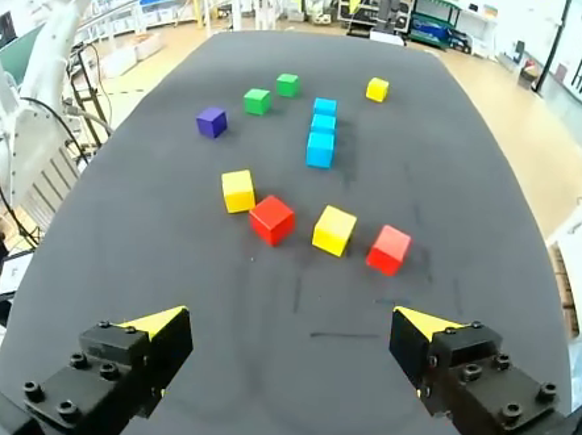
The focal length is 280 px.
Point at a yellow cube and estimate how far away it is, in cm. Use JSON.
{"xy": [335, 226], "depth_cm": 24.8}
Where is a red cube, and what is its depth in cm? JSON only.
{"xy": [387, 255], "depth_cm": 23.4}
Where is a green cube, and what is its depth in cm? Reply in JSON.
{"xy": [258, 99], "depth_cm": 38.2}
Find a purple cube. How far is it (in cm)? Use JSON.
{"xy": [211, 121], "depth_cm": 34.3}
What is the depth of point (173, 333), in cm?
8.8
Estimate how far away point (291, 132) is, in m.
0.378
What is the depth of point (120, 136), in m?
0.373
